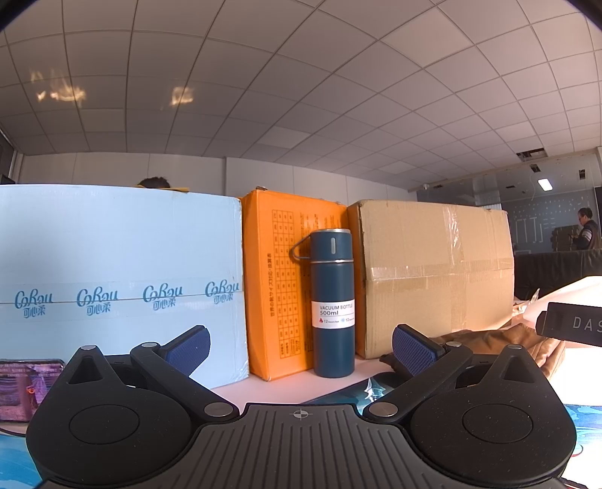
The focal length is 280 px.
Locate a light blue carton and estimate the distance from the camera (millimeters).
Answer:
(120, 278), 279 millimeters

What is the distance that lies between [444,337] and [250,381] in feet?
1.104

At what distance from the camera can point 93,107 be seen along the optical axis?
203.1 centimetres

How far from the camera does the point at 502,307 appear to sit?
518 millimetres

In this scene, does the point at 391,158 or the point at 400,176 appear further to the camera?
the point at 400,176

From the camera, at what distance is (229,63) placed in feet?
6.276

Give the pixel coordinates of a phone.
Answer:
(26, 388)

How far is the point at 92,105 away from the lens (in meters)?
1.982

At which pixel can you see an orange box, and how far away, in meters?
(278, 278), 0.408 meters

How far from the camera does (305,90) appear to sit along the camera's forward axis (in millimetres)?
2455

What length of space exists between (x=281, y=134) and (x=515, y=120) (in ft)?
10.256

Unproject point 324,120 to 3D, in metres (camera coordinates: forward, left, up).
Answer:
(3.083, -0.264, 1.660)

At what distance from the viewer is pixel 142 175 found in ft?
11.201

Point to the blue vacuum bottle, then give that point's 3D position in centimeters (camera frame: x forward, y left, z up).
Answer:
[333,301], at (39.2, -4.3, -6.0)

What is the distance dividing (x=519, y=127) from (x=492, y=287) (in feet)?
12.156

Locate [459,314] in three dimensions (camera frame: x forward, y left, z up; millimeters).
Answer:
(491, -311, -111)

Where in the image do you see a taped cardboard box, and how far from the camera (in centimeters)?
[433, 271], 47.8 centimeters

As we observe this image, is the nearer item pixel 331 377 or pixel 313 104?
pixel 331 377

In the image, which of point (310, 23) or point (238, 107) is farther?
point (238, 107)

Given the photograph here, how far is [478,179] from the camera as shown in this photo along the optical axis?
15.415 feet

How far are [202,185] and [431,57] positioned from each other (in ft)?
11.172

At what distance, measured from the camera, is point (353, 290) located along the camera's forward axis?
1.343 ft
